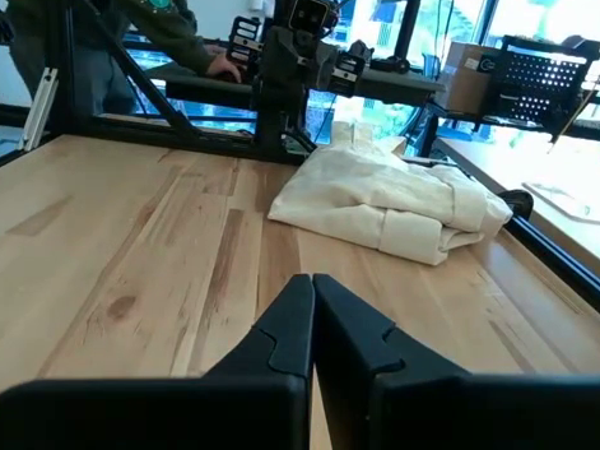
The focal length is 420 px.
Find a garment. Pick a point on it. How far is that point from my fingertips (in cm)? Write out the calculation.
Where the fingertips would meet: at (314, 293), depth ≈ 10.9 cm
Garment: at (409, 209), depth ≈ 49.9 cm
Ahead = object depth - fingertip depth = 49.9 - 10.9 = 39.0 cm
Right of the fingertips ≈ 15.2 cm
Down from the fingertips ≈ -3.4 cm
Distance = √(ahead² + right² + down²) = √(39.0² + 15.2² + (-3.4)²) = 42.0 cm
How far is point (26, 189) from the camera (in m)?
0.50
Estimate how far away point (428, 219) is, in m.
0.48
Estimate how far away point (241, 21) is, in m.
0.57
